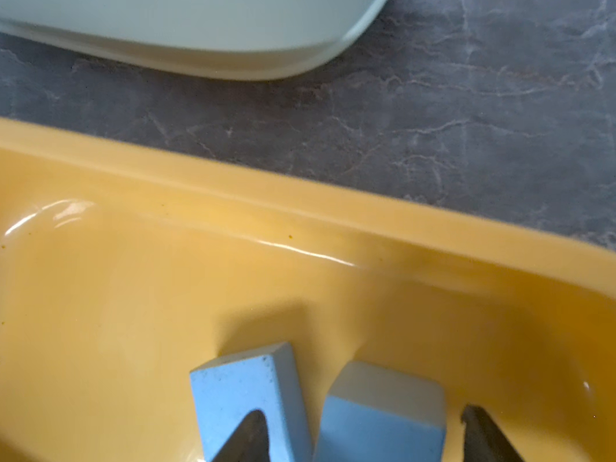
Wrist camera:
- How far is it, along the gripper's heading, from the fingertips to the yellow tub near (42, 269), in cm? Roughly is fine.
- 6 cm
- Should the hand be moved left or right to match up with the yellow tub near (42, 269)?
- Left
